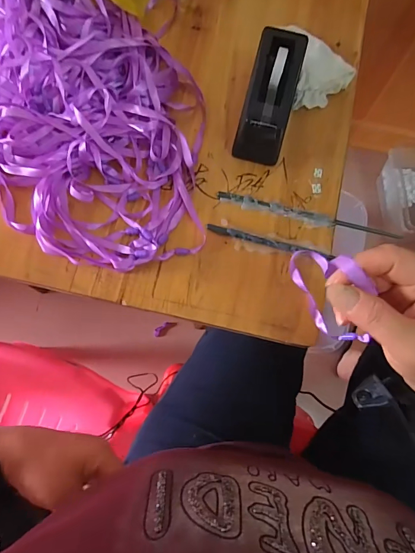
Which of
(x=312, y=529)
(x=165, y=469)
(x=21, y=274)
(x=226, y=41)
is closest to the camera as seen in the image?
(x=312, y=529)

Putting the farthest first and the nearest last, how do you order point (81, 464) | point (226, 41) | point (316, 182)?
point (226, 41) > point (316, 182) > point (81, 464)

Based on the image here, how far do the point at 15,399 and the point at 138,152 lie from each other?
0.649 meters

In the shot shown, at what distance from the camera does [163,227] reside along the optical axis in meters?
0.441

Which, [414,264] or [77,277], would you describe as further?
[77,277]

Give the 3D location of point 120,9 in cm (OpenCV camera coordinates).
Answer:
(-11.1, -33.9, 46.2)

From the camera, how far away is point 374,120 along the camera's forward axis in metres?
1.192

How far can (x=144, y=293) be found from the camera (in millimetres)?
423

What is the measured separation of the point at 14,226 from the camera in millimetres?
432

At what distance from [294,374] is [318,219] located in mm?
275

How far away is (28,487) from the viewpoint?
0.288 meters

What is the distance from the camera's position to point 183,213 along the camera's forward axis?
17.64 inches

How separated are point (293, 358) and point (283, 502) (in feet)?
1.231

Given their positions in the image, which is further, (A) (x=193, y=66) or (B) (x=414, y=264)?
(A) (x=193, y=66)

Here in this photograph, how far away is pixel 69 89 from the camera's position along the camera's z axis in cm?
44.6

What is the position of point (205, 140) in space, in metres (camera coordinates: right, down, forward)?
(-0.003, -0.183, 0.484)

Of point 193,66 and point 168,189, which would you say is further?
point 193,66

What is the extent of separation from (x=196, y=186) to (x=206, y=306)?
15.9 centimetres

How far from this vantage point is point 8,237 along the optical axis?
1.406 feet

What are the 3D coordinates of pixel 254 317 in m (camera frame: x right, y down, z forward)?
(0.057, 0.050, 0.425)

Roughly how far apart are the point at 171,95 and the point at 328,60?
0.746 feet

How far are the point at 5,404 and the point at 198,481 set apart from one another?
0.720 m

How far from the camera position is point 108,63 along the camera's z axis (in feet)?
1.483
